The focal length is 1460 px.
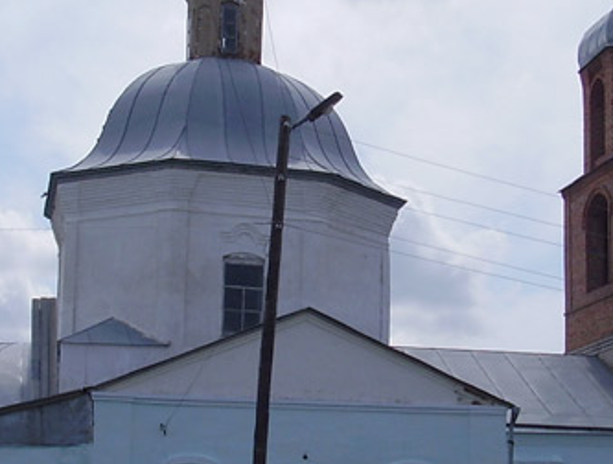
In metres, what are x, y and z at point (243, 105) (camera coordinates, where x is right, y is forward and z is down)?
(-1.08, 25.30, -2.18)

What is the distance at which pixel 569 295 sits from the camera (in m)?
28.5

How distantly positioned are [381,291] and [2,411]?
7.58 metres

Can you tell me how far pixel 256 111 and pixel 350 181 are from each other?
2153 mm

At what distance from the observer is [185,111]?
25170 mm

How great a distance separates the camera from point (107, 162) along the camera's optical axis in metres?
24.8

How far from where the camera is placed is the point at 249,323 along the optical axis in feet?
78.2

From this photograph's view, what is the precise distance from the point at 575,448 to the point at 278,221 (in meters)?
9.75

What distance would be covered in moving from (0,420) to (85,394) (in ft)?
3.87

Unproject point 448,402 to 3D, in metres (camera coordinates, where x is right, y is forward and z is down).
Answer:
(2.10, 21.60, 2.52)

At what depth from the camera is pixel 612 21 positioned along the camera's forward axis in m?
27.2

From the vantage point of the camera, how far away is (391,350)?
70.1 ft

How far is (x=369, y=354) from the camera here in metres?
21.4

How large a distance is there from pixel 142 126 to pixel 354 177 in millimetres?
3754

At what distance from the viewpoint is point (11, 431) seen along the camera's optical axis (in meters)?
20.1

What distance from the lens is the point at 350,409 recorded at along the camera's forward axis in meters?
21.2

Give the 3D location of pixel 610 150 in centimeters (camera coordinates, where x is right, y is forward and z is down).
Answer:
(564, 2700, -152)

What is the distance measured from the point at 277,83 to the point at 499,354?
6.46 metres
